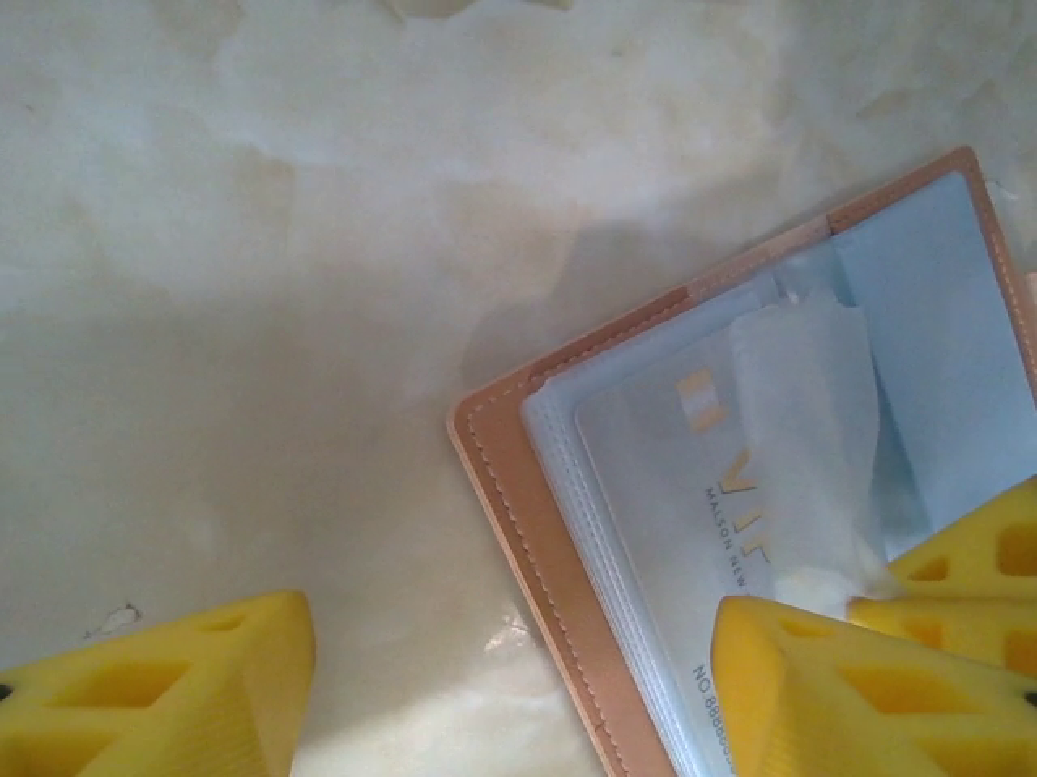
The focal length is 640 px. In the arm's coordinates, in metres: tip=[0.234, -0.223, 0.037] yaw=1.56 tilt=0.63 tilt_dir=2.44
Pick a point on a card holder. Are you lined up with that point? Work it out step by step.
Card holder: pixel (527, 536)
Going straight down, the gripper lands at: (455, 583)
Offset right in the picture ≈ 0.014 m
Offset up in the picture ≈ 0.008 m
Picture right, in the arm's axes = (cos(yaw), sin(yaw)) = (cos(1.56), sin(1.56)) = (0.011, 1.000)
Picture up, in the arm's axes = (-sin(yaw), cos(yaw)) = (-1.000, 0.011)
Move = offset right × picture right + offset up × picture up = 0.014 × (0.011, 1.000) + 0.008 × (-1.000, 0.011) = (-0.008, 0.014) m
Goal = tip + move = (0.234, -0.223) + (-0.008, 0.014) = (0.226, -0.209) m
Length of the move = √((-0.008)² + 0.014²) = 0.016 m
Lined up (within 0.02 m)? 0.016 < 0.02, so yes
